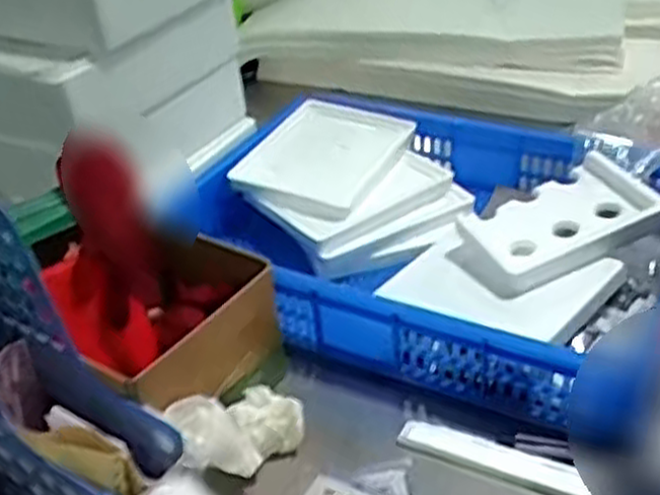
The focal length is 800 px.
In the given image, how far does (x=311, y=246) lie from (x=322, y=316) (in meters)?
0.12

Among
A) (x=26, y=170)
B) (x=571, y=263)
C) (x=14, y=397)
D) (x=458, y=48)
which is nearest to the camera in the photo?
(x=14, y=397)

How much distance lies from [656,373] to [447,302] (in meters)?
0.22

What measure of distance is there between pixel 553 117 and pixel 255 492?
634mm

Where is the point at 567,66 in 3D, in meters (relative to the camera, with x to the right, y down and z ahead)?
(0.306, -0.233, 1.031)

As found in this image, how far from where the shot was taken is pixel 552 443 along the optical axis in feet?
2.36

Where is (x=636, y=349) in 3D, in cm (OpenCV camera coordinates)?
(27.3, 9.1, 71.4)

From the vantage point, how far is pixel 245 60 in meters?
1.27

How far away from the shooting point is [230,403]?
749 mm

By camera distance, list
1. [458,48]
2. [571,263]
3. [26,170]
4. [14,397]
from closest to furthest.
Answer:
[14,397]
[571,263]
[26,170]
[458,48]

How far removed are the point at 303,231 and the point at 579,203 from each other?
0.981 ft

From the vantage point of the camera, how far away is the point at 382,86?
3.683ft

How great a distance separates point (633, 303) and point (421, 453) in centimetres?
26.2

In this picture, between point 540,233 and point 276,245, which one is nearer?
point 540,233

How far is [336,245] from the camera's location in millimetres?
884

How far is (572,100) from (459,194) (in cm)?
23.8

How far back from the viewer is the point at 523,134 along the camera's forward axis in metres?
0.92

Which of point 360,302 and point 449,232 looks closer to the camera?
point 360,302

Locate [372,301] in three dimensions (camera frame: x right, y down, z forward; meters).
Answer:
(0.041, 0.052, 0.769)

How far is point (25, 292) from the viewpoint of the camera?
0.65 m

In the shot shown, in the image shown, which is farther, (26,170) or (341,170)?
(341,170)

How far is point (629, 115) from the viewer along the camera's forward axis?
93.8 cm

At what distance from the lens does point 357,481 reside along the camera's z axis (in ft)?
2.36
